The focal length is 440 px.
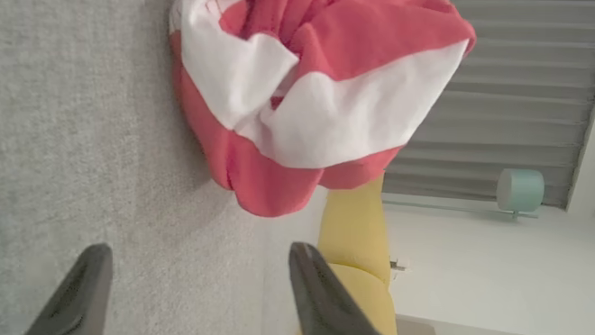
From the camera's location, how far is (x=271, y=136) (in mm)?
179

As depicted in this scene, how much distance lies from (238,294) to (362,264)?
1.607 meters

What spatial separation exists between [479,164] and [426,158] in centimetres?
39.0

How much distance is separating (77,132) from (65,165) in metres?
0.010

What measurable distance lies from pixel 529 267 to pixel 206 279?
287.8 centimetres

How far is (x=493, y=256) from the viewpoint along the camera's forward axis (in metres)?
2.830

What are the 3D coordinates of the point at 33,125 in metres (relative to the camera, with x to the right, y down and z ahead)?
(-0.065, -0.011, 0.101)

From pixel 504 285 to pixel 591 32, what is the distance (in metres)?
2.097

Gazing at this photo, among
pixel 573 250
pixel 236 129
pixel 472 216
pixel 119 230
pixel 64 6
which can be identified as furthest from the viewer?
pixel 472 216

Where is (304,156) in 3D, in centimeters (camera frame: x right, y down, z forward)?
(0.2, -0.4, 17.4)

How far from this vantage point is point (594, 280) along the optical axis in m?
2.617

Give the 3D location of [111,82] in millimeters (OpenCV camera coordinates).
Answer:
(-57, -27, 132)

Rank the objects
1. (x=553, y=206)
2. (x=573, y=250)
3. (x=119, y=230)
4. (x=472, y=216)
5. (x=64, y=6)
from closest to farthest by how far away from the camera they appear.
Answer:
(x=64, y=6) → (x=119, y=230) → (x=573, y=250) → (x=472, y=216) → (x=553, y=206)

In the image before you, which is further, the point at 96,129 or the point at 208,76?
the point at 208,76

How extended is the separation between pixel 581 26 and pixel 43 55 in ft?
13.401

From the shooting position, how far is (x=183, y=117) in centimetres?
18.4

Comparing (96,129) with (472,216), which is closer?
(96,129)

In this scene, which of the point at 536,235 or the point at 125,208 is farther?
the point at 536,235

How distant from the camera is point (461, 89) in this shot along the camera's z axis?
3.727 metres

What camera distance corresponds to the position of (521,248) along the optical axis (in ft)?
9.794

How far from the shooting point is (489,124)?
379.0cm

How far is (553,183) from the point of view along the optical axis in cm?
386.2

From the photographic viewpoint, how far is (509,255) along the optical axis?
285.4cm
